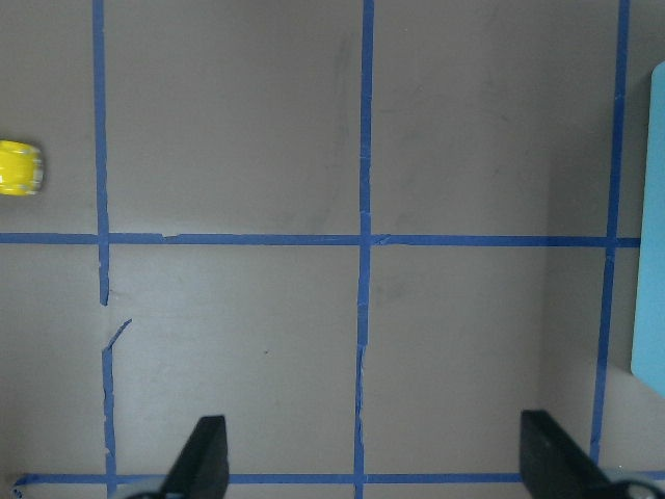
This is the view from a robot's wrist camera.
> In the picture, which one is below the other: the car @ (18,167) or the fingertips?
the fingertips
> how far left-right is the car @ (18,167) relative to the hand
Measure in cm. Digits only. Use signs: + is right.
-29.4
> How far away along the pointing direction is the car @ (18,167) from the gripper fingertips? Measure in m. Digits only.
0.280
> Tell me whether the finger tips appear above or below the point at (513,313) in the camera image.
below
